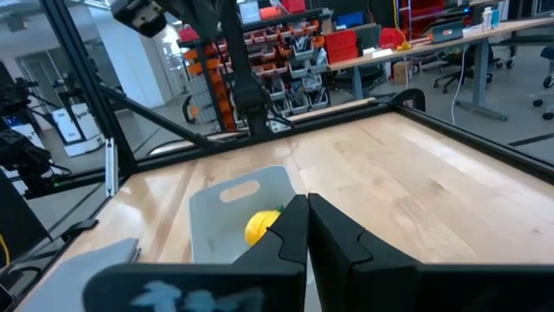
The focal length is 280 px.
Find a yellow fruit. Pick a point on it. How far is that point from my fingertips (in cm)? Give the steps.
Where the fingertips would meet: at (304, 204), depth: about 10.9 cm
Yellow fruit: at (264, 217), depth: about 37.0 cm
Ahead = object depth - fingertip depth = 37.0 - 10.9 = 26.1 cm
Right of the fingertips: about -2.8 cm
Down from the fingertips: about 6.2 cm
Straight-line distance = sqrt(ahead^2 + right^2 + down^2) = sqrt(26.1^2 + (-2.8)^2 + 6.2^2) = 27.0 cm
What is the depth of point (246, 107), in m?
0.693
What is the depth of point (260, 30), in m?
2.029
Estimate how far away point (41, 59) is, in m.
4.097
